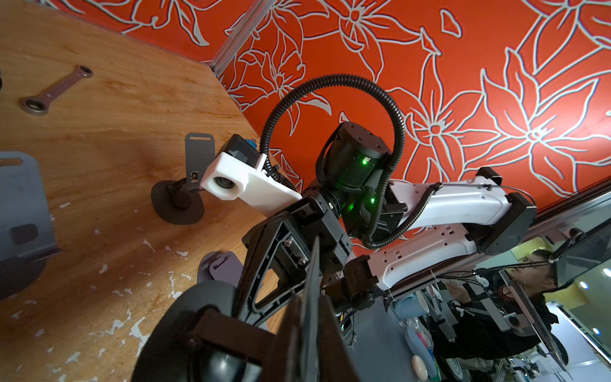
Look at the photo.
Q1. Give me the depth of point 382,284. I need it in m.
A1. About 0.459 meters

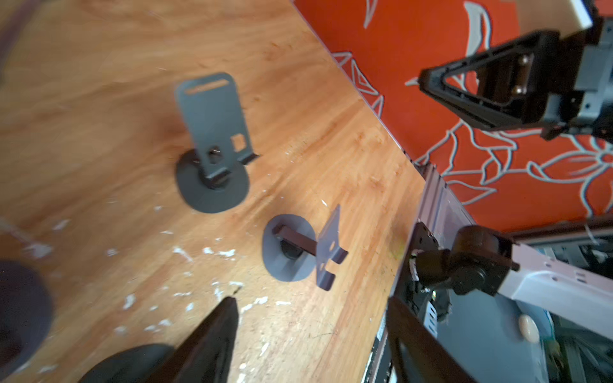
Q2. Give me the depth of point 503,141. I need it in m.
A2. About 0.500 meters

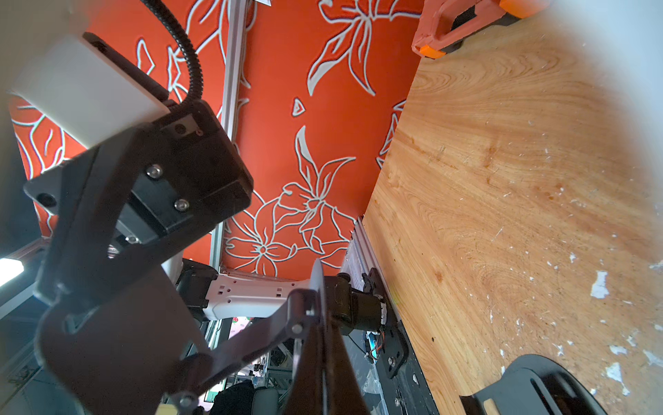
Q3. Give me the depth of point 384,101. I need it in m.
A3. About 0.617 meters

